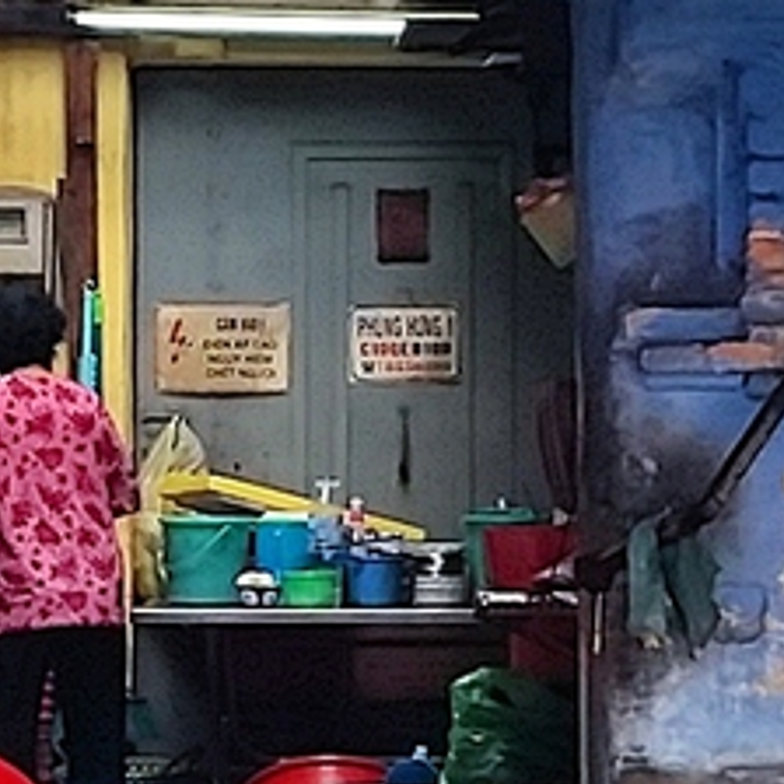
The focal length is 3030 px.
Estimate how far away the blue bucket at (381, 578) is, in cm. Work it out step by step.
Edge pixels: (345, 578), (409, 578)
Real size ≈ 23.7 cm
Apparent size = 409 − 345 = 64 px
Depth = focal length × real size / apparent size = 3030 × 23.7 / 64 = 1122.0 cm
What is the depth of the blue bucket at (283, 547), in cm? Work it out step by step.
Edge pixels: (278, 515), (278, 579)
Real size ≈ 23.6 cm
Apparent size = 579 − 515 = 64 px
Depth = focal length × real size / apparent size = 3030 × 23.6 / 64 = 1117.3 cm
